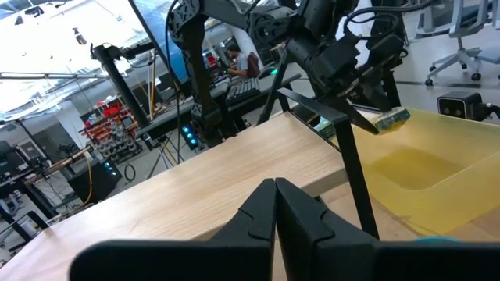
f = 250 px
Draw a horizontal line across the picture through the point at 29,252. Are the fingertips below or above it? Above
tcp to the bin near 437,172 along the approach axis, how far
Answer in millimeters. 199 mm
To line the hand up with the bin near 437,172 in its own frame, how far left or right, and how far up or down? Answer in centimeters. Right: 23.2 cm / down: 9.2 cm
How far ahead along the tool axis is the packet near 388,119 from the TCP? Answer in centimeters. 27.3 cm
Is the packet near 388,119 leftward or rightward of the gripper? Right
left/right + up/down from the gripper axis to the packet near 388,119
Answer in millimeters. Right: 195 mm / down: 40 mm
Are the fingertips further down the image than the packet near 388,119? Yes
